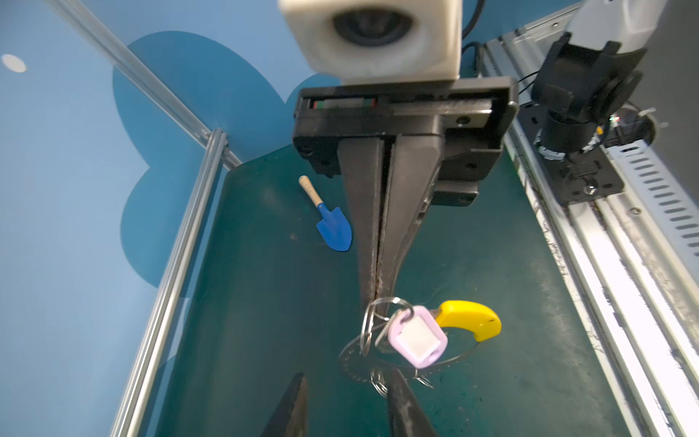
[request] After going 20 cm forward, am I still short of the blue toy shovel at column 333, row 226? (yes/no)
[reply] Yes.
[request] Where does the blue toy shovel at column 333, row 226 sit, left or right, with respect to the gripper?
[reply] Left.
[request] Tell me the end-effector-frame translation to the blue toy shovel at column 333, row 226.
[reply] Left 1.4 cm; down 10.8 cm; forward 38.7 cm.
